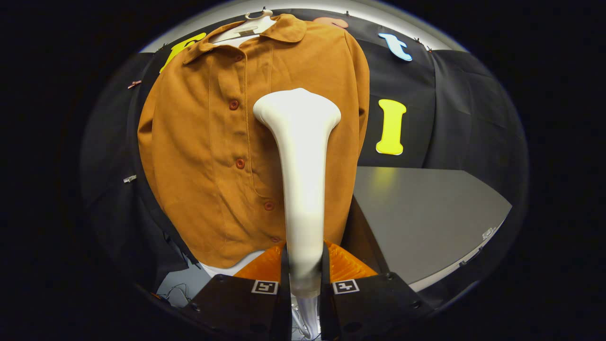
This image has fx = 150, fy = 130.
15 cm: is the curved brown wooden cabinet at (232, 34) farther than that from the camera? not found
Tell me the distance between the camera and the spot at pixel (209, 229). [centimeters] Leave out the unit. 23.8
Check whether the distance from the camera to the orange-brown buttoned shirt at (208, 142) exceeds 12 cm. yes
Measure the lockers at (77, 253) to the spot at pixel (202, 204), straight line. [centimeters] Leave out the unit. lockers not found
